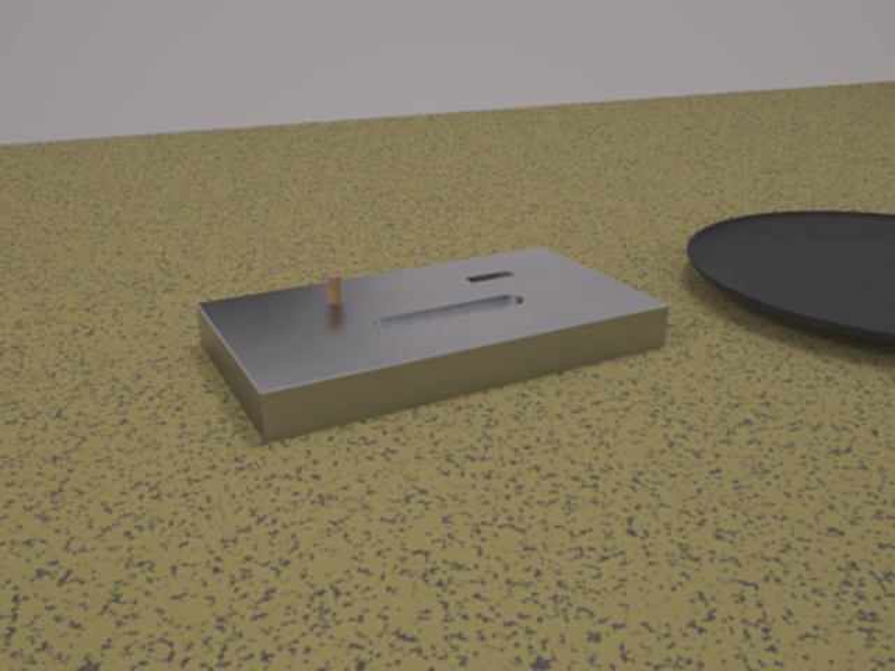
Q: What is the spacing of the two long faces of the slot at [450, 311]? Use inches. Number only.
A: 0.4
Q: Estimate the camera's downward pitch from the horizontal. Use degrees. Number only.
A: 23
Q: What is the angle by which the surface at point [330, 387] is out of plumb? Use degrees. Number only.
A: 0
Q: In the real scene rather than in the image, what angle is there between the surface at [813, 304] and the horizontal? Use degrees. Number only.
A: 0
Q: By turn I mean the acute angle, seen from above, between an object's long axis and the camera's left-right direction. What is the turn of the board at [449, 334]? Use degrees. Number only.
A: 28
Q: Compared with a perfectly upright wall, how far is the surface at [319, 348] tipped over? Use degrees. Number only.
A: 90
